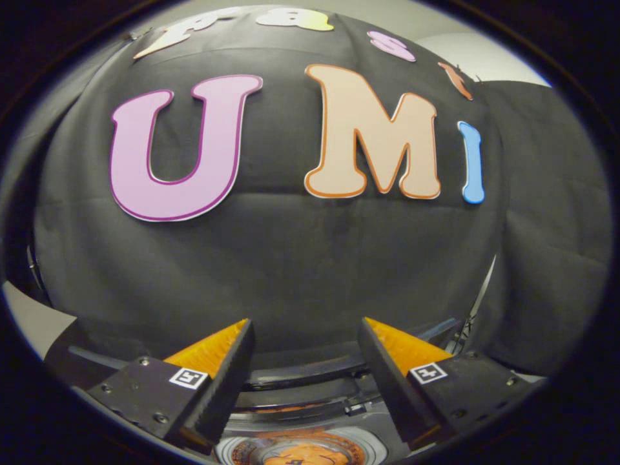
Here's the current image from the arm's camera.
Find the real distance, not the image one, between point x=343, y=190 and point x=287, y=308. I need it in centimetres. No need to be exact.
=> 24
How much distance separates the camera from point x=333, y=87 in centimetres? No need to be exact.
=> 25
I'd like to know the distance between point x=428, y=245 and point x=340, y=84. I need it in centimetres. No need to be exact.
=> 38
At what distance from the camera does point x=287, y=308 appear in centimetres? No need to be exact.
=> 33
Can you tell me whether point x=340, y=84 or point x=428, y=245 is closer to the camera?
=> point x=340, y=84
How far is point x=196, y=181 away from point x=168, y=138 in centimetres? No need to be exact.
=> 10
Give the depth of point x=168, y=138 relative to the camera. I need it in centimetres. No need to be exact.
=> 23
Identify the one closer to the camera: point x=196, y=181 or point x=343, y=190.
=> point x=196, y=181
